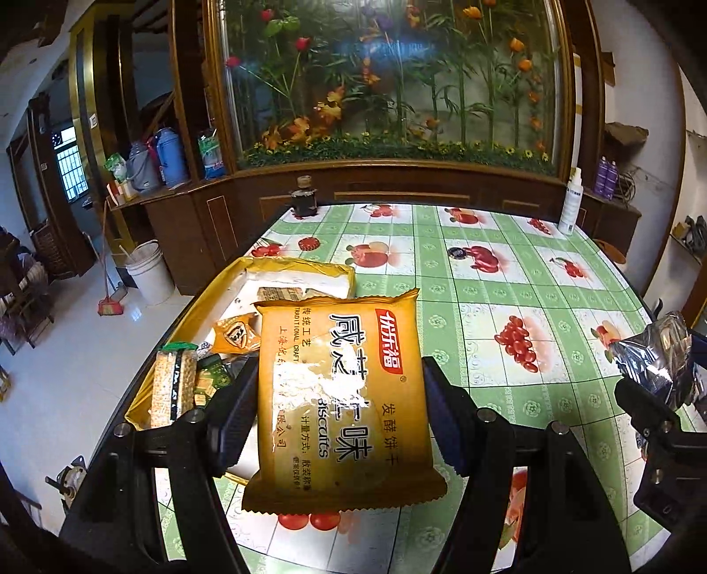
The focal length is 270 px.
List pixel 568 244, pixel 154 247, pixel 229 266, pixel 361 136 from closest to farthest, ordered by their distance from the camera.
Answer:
pixel 229 266
pixel 568 244
pixel 361 136
pixel 154 247

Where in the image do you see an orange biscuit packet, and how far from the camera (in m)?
(340,398), 0.096 m

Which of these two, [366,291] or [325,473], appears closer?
[325,473]

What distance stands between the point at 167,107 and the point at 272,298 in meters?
1.877

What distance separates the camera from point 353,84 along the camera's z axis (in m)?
0.998

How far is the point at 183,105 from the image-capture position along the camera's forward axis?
3.465ft

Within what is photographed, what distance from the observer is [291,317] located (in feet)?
0.373

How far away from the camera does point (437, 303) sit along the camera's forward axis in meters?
0.354

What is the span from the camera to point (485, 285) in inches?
14.80

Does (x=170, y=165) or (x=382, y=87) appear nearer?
(x=382, y=87)

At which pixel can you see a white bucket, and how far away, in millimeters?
[148, 274], 1517 millimeters

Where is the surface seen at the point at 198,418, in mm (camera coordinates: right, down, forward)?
(-43, 39, 68)

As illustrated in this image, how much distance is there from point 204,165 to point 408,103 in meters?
1.129

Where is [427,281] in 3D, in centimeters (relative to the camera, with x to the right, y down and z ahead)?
(13.1, -1.3, 39.5)

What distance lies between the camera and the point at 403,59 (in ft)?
2.930

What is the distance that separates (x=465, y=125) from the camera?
41.32 inches

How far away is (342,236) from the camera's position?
1.731 feet

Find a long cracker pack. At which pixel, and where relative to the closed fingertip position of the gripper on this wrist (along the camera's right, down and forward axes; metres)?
(172, 384), offset (-0.162, 0.058, 0.087)

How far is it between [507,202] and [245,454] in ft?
4.781

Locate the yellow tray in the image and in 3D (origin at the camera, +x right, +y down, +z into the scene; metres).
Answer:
[195, 309], at (-0.185, 0.026, 0.313)

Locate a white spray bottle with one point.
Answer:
(570, 208)

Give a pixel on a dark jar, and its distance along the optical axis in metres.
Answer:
(305, 199), 0.608 metres

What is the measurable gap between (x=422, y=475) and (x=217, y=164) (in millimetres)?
1572
